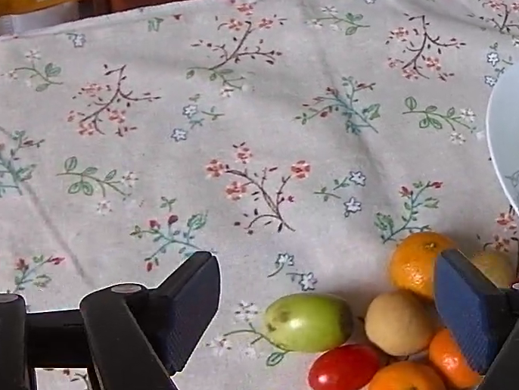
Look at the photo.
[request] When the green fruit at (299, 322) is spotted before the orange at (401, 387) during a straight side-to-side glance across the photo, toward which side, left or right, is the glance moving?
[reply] Right
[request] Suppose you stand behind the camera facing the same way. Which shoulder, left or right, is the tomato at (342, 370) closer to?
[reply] Right
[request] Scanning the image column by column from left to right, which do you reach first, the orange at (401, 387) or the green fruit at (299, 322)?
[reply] The green fruit
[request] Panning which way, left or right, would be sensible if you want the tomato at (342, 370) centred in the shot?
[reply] Right
